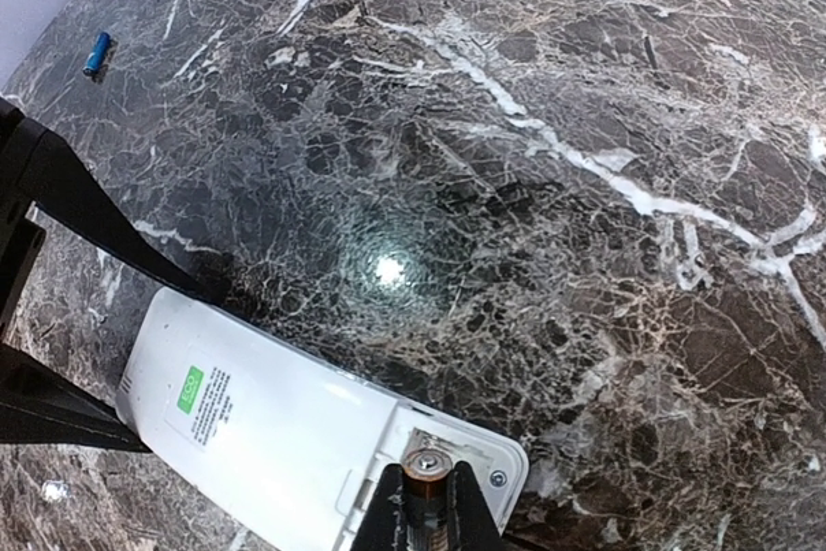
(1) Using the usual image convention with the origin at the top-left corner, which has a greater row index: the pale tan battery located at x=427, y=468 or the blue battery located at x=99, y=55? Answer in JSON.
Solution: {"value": "the pale tan battery"}
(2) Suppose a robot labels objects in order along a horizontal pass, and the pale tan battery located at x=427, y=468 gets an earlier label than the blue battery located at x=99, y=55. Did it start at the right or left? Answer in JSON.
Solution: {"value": "right"}
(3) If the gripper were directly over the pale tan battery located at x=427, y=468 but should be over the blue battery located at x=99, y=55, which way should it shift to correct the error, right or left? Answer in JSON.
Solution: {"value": "left"}
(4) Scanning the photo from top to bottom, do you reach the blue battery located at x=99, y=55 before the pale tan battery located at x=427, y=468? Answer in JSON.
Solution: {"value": "yes"}
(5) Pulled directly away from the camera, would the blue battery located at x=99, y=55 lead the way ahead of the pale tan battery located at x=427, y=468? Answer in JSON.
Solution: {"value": "yes"}
